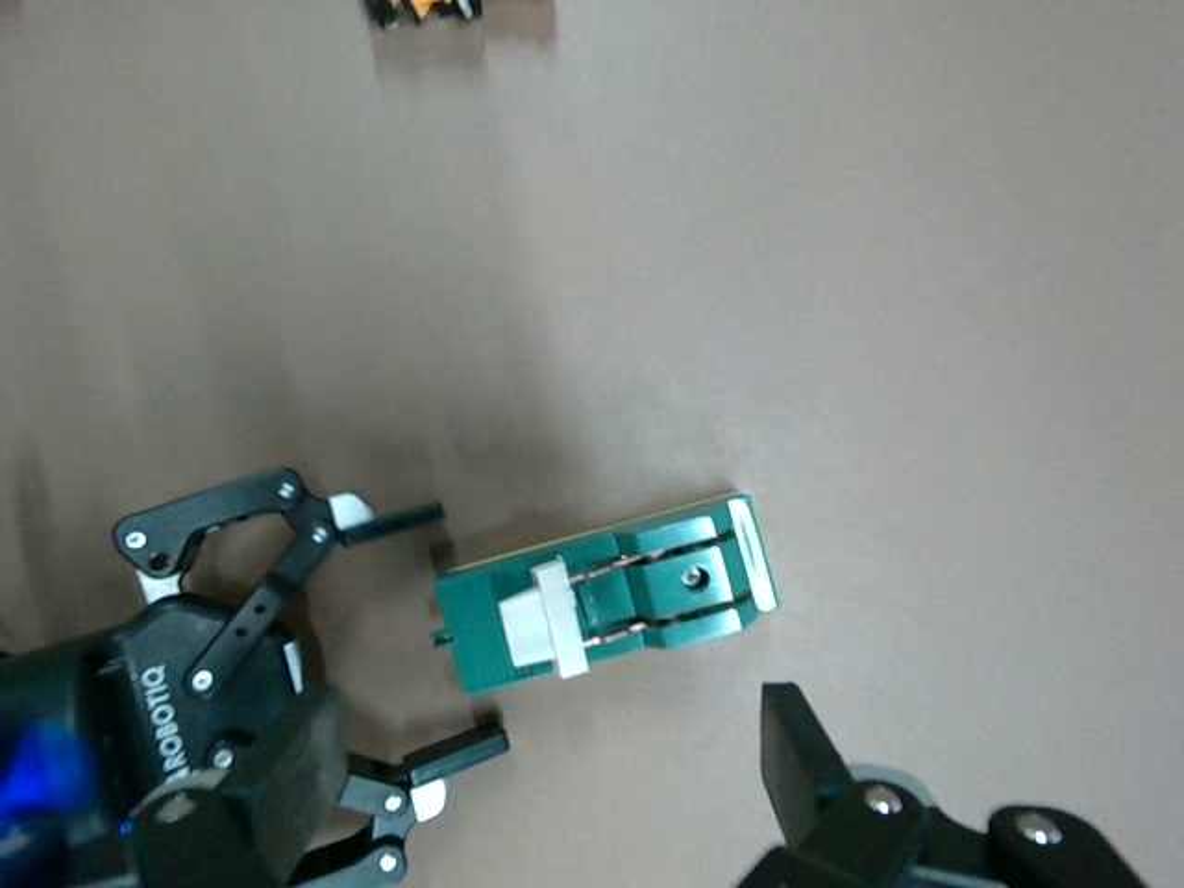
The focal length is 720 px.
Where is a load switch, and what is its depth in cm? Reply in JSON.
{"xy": [602, 600], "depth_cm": 25.4}
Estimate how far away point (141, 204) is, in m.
0.290
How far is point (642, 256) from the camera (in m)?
0.289
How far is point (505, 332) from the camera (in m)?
0.288
